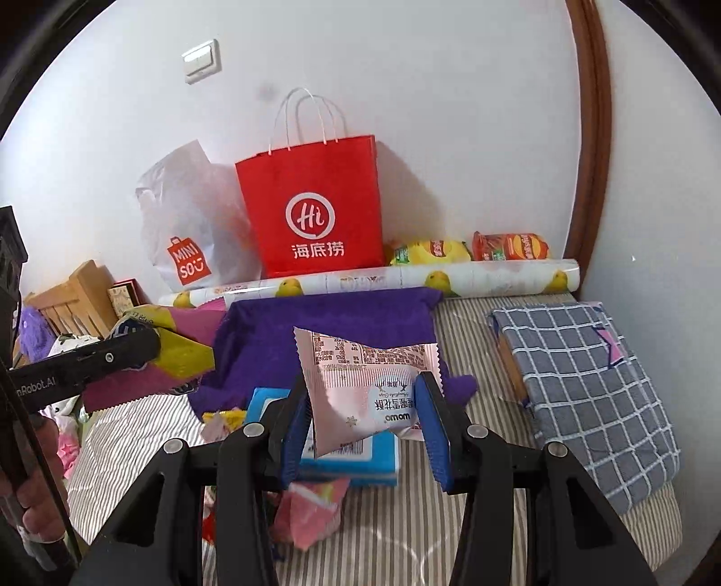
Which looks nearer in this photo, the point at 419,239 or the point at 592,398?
the point at 592,398

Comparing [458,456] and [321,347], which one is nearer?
[458,456]

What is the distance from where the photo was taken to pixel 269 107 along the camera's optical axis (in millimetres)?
404

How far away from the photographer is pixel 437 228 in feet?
1.84

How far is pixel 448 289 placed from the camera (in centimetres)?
44.5

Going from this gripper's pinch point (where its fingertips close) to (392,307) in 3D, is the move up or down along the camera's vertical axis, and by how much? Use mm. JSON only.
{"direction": "up", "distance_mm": 36}

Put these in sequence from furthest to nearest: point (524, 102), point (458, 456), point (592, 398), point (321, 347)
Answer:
point (524, 102)
point (592, 398)
point (321, 347)
point (458, 456)

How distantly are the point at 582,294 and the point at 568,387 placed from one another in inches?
16.99

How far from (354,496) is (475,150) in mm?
586

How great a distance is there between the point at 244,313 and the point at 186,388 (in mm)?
325

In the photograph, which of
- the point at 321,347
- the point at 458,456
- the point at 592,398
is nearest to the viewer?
the point at 458,456

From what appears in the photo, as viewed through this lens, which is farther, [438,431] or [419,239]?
[419,239]

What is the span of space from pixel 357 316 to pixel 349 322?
0.051 feet

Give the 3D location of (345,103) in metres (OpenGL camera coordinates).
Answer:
(-0.038, 0.371, -0.407)

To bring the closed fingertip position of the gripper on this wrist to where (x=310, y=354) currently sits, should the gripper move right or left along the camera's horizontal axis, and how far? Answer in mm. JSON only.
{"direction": "left", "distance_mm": 25}

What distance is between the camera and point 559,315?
362 millimetres

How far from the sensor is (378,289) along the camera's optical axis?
0.45 metres

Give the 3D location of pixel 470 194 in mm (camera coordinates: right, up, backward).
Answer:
(213, 231, -509)

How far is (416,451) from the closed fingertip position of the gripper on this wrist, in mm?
190

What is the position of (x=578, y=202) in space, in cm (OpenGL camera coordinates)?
(48.8, 24.1, -46.6)

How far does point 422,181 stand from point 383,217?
0.11 meters

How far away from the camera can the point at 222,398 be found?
303 millimetres

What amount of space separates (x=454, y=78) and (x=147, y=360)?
1.918ft

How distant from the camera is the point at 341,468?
212 mm

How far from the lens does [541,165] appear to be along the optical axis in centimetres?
44.7

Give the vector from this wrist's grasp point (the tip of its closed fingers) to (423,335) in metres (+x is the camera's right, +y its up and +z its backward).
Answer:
(0.077, -0.003, -0.244)

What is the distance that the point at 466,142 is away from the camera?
44.2cm
